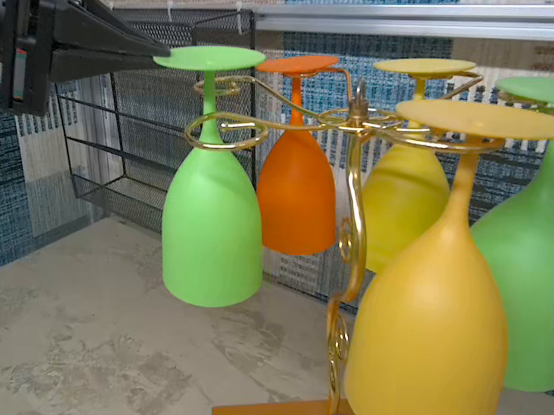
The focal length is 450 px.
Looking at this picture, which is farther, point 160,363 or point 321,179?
point 160,363

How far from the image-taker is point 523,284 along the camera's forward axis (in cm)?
29.0

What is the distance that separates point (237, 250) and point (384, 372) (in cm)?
12.5

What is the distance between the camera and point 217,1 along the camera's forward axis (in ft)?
2.160

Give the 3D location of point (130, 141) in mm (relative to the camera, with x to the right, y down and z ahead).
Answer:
(-293, -121, 842)

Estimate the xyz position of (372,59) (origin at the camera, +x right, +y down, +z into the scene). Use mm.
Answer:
(113, -174, 586)

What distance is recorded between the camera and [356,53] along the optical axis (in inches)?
23.32

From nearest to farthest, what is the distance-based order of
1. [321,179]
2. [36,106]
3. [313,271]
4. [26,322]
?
1. [36,106]
2. [321,179]
3. [26,322]
4. [313,271]

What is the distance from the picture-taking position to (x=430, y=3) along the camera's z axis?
0.534 meters

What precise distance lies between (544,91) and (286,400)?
38.5 cm

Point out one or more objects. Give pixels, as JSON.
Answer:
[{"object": "green wine glass", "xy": [212, 240]}]

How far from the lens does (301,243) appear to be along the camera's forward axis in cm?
44.3

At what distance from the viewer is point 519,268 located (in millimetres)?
292

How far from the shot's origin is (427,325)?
0.243 meters

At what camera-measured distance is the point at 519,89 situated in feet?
0.940

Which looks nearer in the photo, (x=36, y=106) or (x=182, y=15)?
(x=36, y=106)

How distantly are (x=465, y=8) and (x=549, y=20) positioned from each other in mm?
70

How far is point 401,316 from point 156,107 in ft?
2.118
